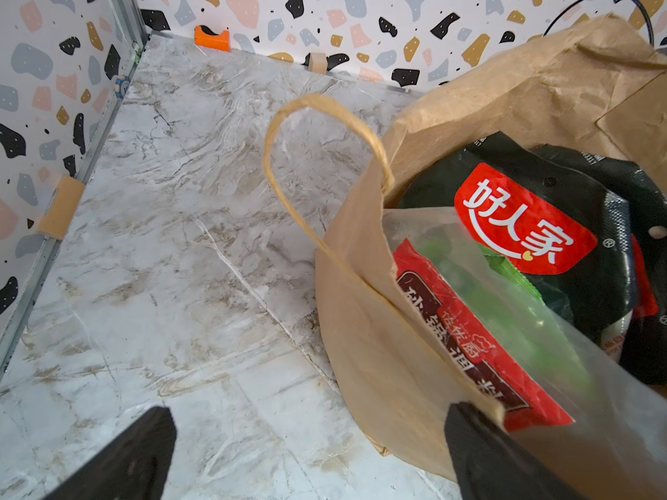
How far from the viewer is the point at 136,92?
1.399 ft

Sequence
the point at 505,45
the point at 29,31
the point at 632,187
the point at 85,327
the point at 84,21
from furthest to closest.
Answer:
1. the point at 505,45
2. the point at 84,21
3. the point at 29,31
4. the point at 85,327
5. the point at 632,187

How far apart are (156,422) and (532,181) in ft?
0.859

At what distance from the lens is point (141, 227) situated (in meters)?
0.349

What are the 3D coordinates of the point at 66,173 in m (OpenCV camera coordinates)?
(-0.401, -0.108, 0.390)

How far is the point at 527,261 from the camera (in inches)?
8.85

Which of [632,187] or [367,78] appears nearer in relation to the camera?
[632,187]

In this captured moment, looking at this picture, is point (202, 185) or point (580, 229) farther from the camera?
point (202, 185)

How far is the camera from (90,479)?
0.173ft

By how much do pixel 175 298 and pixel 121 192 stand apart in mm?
162

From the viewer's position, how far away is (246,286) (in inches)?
14.02

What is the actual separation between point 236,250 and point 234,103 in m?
0.251

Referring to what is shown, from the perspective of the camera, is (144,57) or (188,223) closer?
(188,223)

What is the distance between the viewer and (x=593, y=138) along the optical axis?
211 mm

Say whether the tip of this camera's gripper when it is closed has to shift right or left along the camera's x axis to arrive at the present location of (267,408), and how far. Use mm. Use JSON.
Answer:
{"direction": "left", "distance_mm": 69}

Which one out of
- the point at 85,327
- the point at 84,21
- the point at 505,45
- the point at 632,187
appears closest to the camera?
the point at 632,187

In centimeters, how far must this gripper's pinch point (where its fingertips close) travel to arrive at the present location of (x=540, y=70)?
22.1

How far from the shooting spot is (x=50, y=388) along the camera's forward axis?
26.5 centimetres

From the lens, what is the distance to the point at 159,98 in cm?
43.2

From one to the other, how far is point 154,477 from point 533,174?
26.8cm

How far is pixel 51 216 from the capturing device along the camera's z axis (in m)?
0.352

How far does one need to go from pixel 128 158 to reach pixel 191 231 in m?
0.142

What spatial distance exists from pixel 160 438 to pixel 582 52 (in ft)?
0.896

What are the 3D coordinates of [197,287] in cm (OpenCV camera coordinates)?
(-17.3, 4.5, 34.0)

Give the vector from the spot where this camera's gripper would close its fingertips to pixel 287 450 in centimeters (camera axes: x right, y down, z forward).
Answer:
(-4.5, 15.4, 20.7)

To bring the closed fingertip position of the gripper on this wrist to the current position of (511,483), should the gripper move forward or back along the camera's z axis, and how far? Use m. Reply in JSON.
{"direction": "back", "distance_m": 0.018}

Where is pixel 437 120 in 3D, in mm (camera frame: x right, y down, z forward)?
(57, -67, 162)
